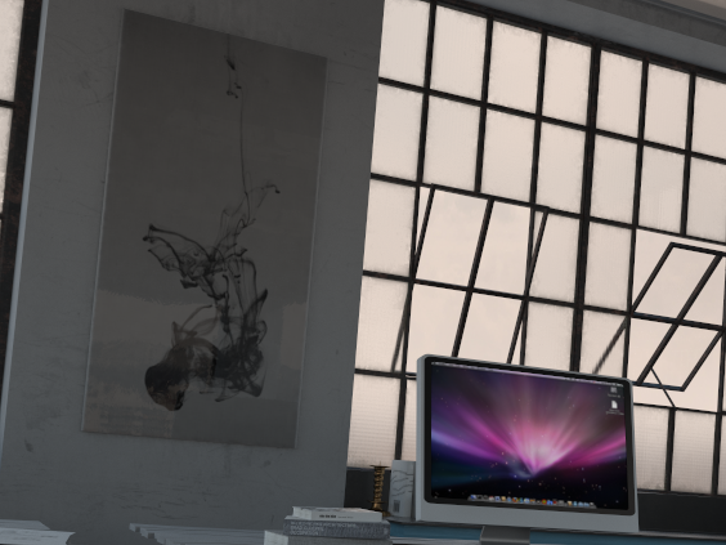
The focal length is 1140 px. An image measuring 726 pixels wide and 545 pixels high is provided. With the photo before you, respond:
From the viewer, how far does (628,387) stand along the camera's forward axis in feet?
11.3

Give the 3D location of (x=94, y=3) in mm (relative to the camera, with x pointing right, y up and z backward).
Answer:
(-1025, 1025, -4630)

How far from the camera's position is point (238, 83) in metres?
4.79

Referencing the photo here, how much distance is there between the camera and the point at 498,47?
5663 mm

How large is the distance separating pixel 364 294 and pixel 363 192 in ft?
1.72

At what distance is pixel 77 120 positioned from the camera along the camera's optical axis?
4.55 meters

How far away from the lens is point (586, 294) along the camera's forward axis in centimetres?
568

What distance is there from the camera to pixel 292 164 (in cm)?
483

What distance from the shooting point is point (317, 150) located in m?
4.87

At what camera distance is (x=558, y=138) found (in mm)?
5728

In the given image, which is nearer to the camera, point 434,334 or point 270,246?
point 270,246

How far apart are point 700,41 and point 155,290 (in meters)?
3.04

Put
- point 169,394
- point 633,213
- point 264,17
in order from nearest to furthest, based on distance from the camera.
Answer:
point 169,394 → point 264,17 → point 633,213

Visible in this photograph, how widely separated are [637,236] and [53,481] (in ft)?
110

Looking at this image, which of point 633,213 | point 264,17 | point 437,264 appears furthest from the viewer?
point 633,213

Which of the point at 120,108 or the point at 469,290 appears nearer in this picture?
the point at 120,108

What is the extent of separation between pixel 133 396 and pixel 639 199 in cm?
283

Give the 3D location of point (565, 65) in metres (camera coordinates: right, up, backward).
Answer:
(1.02, 1.04, -5.80)

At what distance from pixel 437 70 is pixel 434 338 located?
1.27 metres

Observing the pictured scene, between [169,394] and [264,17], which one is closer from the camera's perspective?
[169,394]

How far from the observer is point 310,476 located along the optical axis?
4697 mm

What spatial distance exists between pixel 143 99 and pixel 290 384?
125 centimetres

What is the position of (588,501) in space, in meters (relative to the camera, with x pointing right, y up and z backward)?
(0.66, -0.67, -3.28)
